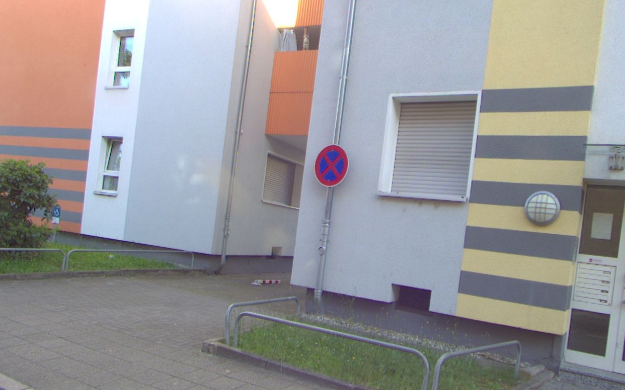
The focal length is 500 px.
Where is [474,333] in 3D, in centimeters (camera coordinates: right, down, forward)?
(207, 169, 610)

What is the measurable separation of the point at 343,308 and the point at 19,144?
12.9 meters

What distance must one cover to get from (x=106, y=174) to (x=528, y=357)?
39.3 feet

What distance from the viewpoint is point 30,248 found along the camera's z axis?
9784 mm

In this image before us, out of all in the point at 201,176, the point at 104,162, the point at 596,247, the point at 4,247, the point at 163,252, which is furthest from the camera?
the point at 104,162

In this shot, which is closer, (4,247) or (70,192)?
(4,247)

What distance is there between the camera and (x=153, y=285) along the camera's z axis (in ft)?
31.1

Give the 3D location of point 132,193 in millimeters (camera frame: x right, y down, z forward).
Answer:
(-4702, -12, 13298)

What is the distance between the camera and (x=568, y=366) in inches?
221

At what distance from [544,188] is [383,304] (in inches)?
102

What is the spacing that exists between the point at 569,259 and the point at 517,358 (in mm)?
1316

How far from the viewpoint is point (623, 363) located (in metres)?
5.45

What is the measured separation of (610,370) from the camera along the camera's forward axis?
553 cm

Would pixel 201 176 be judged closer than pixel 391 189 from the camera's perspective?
No

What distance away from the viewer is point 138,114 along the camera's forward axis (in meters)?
13.5

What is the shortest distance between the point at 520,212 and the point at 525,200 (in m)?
0.15

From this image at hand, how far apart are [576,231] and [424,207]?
1.84 meters

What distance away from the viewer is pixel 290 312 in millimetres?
8218

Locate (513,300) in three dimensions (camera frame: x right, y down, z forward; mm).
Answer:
(2406, 1212, 5762)

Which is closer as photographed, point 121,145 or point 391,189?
point 391,189

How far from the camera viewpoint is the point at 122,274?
402 inches

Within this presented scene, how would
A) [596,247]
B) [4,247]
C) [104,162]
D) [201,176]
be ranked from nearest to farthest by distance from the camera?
[596,247], [4,247], [201,176], [104,162]

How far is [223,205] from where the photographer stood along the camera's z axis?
1215 cm
